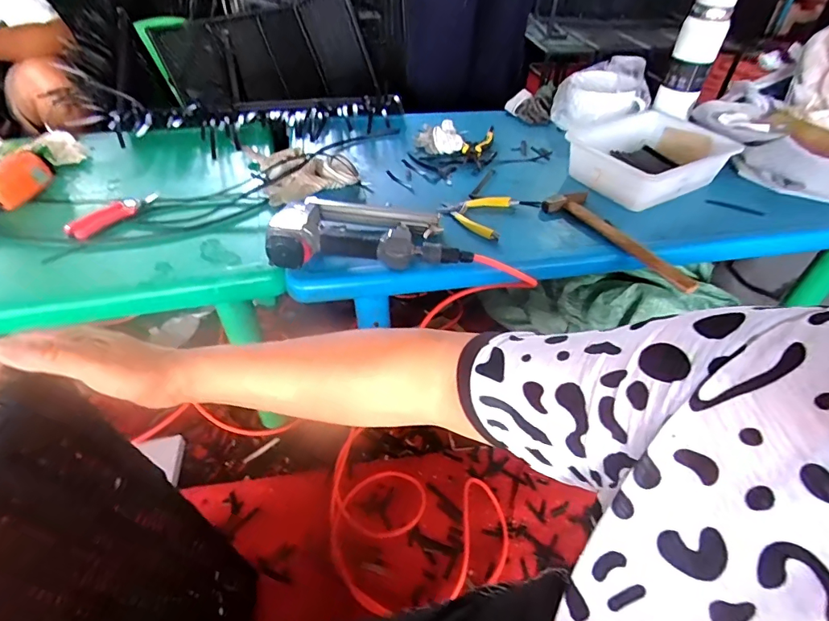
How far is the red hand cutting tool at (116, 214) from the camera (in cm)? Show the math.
Edge pixels: (68, 236), (157, 194)
Actual size across the line of sight ~ 16.1 cm
Size in the image = sqrt((157 - 68)**2 + (236 - 194)**2) = 98 px
Focal length ~ 450 px
Distance = focal length * actual size / size in the image = 450 * 16.1 / 98 = 73.9 cm
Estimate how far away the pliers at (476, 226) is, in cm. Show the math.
Edge pixels: (439, 210), (518, 202)
Actual size across the line of sight ~ 13.2 cm
Size in the image = sqrt((518 - 439)**2 + (210 - 202)**2) = 79 px
Distance = focal length * actual size / size in the image = 450 * 13.2 / 79 = 75.2 cm
